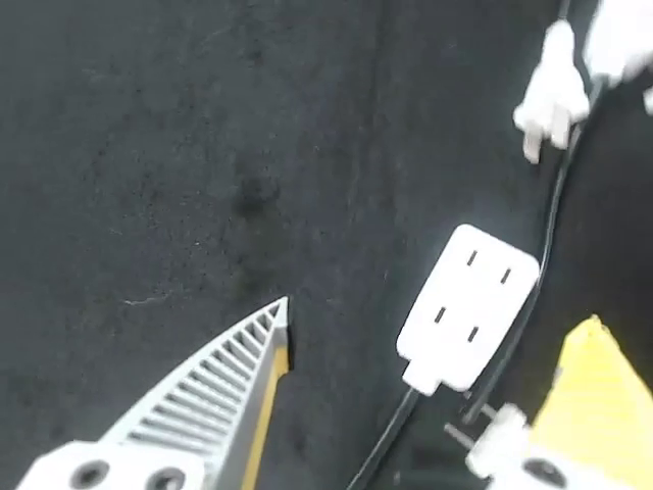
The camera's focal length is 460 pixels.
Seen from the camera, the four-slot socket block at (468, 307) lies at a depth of fifteen centimetres.
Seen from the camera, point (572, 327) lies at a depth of seventeen centimetres.
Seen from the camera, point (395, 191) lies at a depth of eighteen centimetres.
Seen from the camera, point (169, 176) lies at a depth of twenty centimetres.
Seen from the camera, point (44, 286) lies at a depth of twenty centimetres.
